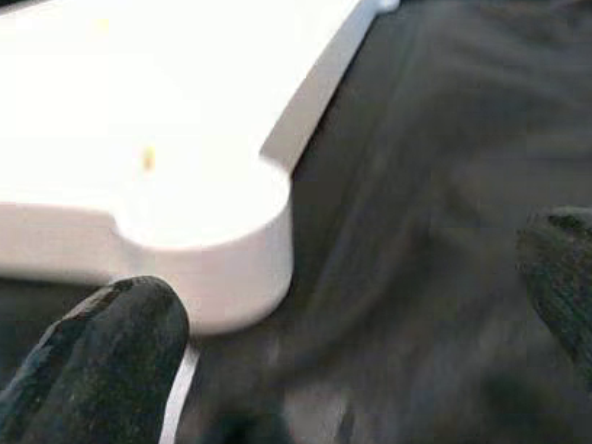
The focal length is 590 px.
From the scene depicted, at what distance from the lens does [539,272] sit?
0.096 meters

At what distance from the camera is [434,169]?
0.283 meters

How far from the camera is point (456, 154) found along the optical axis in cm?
29.3

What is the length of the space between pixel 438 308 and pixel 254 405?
73mm

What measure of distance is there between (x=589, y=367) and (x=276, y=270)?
130 mm

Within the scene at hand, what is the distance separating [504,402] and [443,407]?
1.8 cm

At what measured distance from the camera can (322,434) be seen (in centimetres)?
17.6

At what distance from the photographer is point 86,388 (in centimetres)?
6.9

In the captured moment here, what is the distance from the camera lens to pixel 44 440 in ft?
0.204

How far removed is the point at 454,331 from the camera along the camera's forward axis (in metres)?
0.200

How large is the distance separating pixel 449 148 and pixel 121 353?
9.82 inches

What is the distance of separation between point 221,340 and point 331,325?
0.127ft

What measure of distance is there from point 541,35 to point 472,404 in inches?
14.23

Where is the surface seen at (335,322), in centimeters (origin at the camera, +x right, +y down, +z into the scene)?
(1.4, 3.5, 20.9)

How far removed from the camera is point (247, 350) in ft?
0.648

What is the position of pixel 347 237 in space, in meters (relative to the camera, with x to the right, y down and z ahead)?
(0.021, 0.006, 0.246)

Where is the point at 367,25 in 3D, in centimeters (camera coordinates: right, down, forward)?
(6.5, -17.7, 52.2)

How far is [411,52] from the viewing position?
1.478 feet
